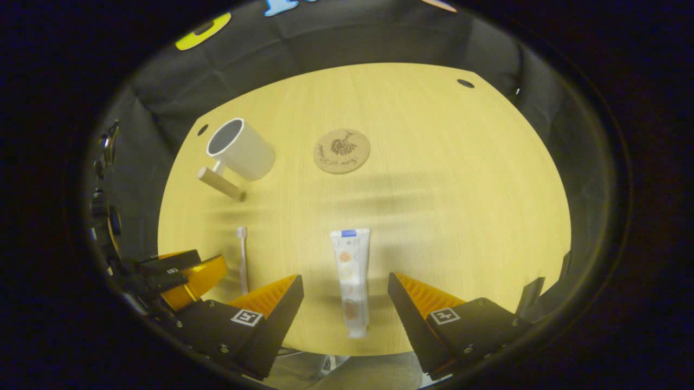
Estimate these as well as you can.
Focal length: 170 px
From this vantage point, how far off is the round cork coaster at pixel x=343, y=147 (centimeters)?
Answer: about 27.7cm
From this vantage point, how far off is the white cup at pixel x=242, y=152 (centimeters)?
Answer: about 21.6cm
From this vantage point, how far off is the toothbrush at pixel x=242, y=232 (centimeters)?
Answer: about 25.0cm
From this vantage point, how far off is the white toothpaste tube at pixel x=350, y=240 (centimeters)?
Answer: about 21.5cm
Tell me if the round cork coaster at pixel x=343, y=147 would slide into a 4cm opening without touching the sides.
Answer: nope
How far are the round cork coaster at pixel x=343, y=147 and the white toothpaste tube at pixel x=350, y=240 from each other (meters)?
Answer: about 0.169m
